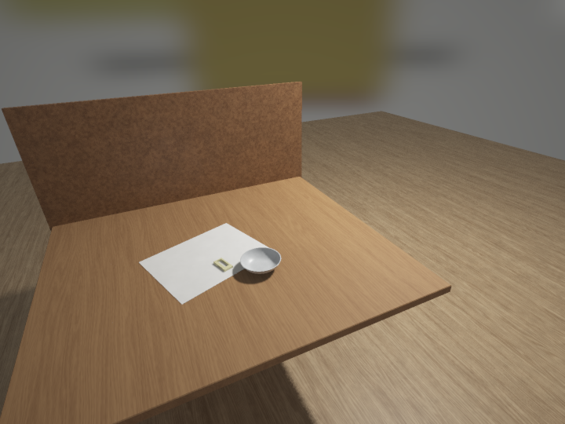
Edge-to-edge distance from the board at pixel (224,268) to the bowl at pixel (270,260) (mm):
37 millimetres
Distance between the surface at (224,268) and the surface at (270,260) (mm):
159 millimetres
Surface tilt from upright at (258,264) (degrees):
89°
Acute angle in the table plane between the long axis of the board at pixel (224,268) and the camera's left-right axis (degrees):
46°
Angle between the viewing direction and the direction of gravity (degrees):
62°
